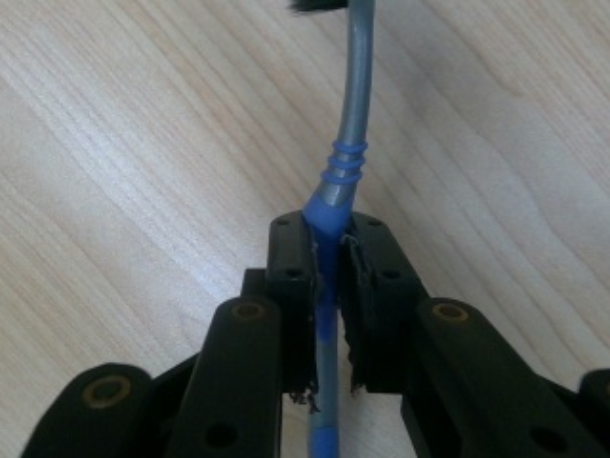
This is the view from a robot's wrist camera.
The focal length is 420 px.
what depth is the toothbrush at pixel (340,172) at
About 9.4 cm from the camera.
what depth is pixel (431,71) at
About 13.1 cm from the camera.
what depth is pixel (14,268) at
About 13.6 cm from the camera.
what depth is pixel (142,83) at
About 13.1 cm from the camera.
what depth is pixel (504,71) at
About 13.2 cm from the camera.
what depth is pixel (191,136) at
About 13.2 cm from the camera.
